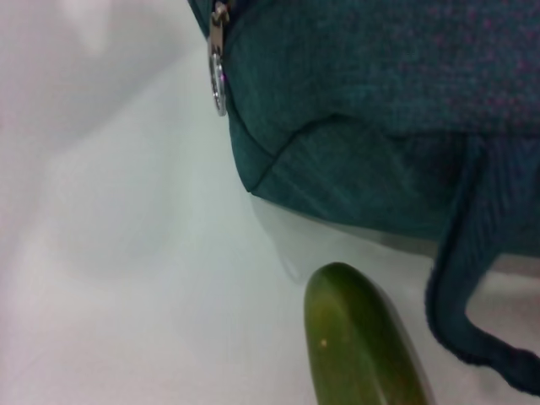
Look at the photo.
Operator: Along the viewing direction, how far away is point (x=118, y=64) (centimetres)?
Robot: Approximately 29.5 cm.
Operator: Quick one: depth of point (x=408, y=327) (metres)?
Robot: Approximately 0.250 m.
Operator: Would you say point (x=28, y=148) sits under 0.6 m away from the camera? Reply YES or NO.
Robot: YES.
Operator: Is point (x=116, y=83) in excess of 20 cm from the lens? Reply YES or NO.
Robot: YES.
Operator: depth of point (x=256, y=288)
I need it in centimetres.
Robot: Approximately 25.7 cm.
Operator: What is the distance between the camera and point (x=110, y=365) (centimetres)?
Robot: Approximately 25.0 cm.
